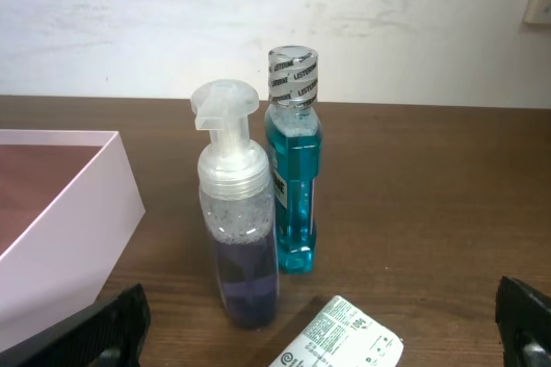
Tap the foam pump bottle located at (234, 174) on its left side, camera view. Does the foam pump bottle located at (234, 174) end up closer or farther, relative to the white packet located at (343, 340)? Closer
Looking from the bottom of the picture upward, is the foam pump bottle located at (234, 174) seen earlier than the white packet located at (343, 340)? No
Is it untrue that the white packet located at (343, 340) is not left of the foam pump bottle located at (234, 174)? No
